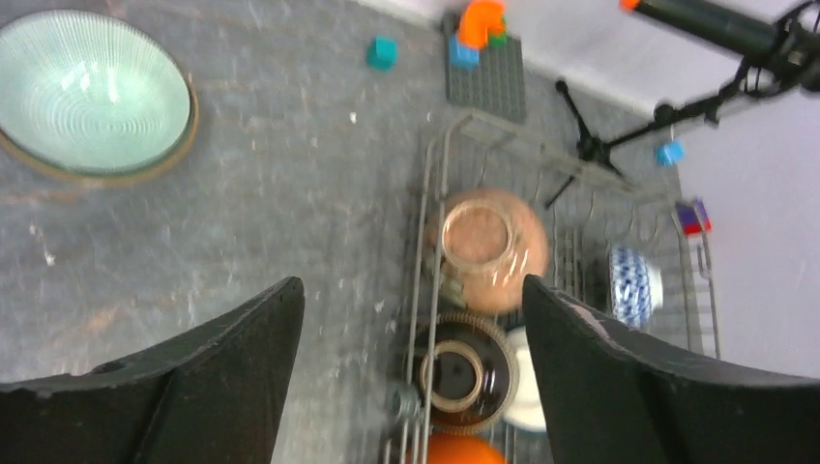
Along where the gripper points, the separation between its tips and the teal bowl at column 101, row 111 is 17.3 cm.
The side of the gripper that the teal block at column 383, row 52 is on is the left.
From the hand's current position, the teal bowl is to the left.
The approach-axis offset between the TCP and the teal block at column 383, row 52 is 36.4 cm.
